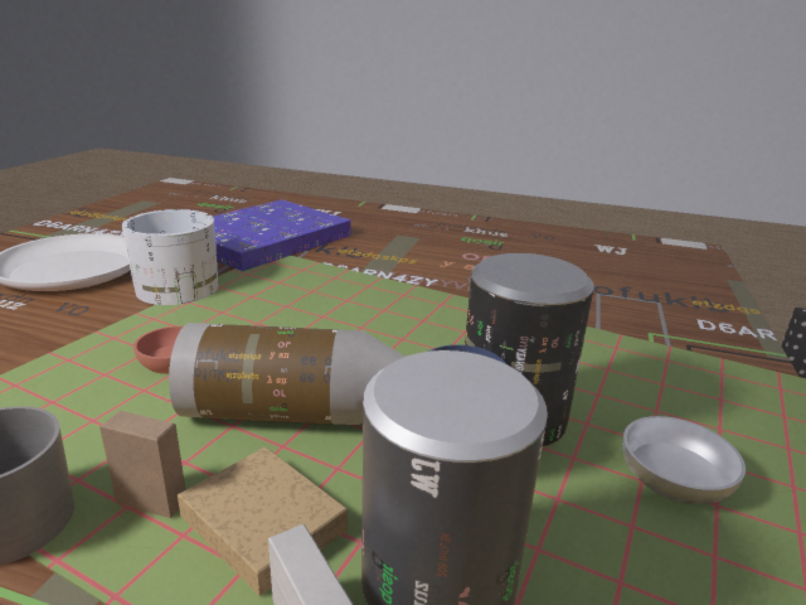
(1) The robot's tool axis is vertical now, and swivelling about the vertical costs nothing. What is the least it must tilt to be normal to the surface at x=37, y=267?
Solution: 0 deg
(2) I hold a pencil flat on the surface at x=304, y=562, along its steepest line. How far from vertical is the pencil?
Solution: 90 deg
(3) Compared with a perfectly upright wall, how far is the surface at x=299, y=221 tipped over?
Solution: 90 deg
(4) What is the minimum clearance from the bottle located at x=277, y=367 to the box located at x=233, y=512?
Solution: 1 in
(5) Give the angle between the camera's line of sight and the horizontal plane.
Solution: 25 deg
